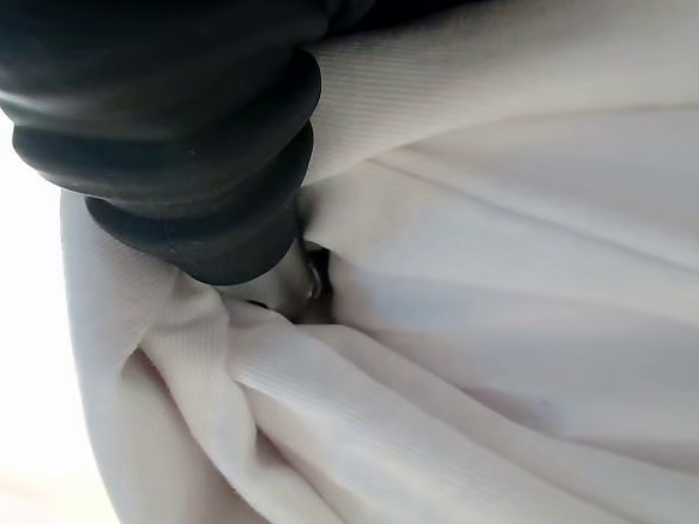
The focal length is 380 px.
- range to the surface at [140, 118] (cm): 6.1
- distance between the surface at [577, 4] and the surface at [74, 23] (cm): 9.3
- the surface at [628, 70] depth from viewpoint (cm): 8.7
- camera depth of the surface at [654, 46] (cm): 8.4
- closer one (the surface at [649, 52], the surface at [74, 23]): surface at [74, 23]
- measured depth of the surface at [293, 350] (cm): 8.2
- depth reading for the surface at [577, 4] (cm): 8.3
